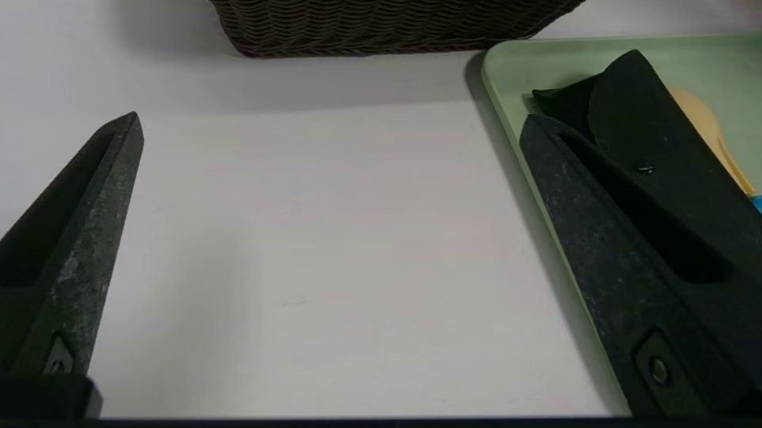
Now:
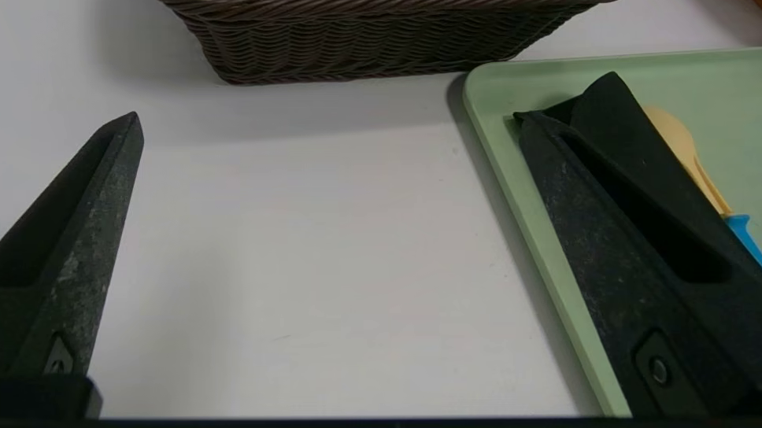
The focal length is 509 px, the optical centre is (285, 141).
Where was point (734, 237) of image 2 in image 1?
[757, 214]
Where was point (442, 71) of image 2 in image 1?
[460, 49]
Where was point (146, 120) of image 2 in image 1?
[163, 90]
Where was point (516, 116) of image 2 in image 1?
[534, 94]
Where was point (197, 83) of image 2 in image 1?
[214, 55]
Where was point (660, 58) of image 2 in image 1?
[683, 40]
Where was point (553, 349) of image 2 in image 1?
[568, 322]
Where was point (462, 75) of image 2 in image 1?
[480, 52]
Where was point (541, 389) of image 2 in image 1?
[556, 360]
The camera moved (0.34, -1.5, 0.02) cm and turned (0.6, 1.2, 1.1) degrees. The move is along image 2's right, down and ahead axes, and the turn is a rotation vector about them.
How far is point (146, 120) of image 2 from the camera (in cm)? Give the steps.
Same point in image 1: (163, 90)
Lens distortion: small
Without the rotation = (163, 90) rotated by (-0.6, -1.2, -1.1) degrees = (151, 98)
Shift in y = 98 − 120 = -22 px
Pixels from centre = 98 − 141 = -43 px
Depth = (focal length × move down − pixels from centre × move ahead) / shift = (509 × (-1.5) − (-43) × 0.02) / (-22) = (-763.5 − (-0.86)) / (-22) = -762.64 / (-22) = 34.7 cm
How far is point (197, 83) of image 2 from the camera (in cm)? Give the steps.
Same point in image 1: (214, 55)
Lens distortion: small
Without the rotation = (214, 55) rotated by (-0.6, -1.2, -1.1) degrees = (202, 62)
Shift in y = 62 − 83 = -21 px
Pixels from centre = 62 − 141 = -79 px
Depth = (focal length × move down − pixels from centre × move ahead) / shift = (509 × (-1.5) − (-79) × 0.02) / (-21) = (-763.5 − (-1.58)) / (-21) = -761.92 / (-21) = 36.3 cm
